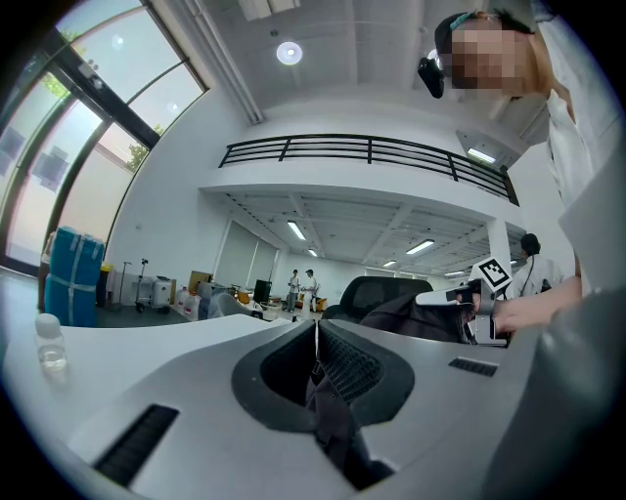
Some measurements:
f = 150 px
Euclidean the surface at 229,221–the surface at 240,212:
0.42 m
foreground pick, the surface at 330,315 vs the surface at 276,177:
The surface at 330,315
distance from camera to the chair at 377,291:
0.52 m
